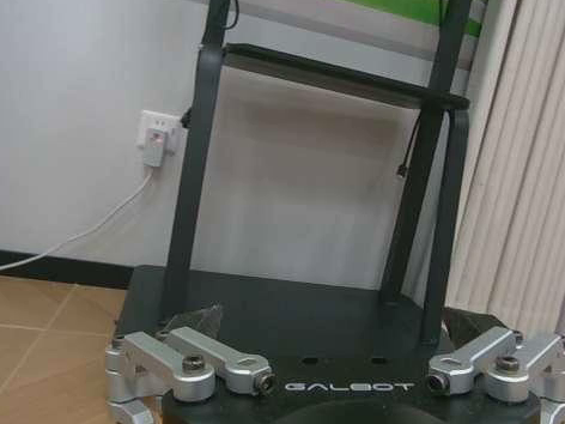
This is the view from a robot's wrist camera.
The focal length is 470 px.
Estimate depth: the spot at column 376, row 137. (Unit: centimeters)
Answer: 116.1 cm
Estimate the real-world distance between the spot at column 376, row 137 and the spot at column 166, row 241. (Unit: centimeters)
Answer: 57.3 cm
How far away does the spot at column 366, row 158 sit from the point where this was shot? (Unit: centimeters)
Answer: 117.0 cm
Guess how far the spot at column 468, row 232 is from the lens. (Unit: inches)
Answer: 43.0 in
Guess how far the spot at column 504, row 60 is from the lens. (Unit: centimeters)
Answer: 103.1 cm
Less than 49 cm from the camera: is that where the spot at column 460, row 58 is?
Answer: no
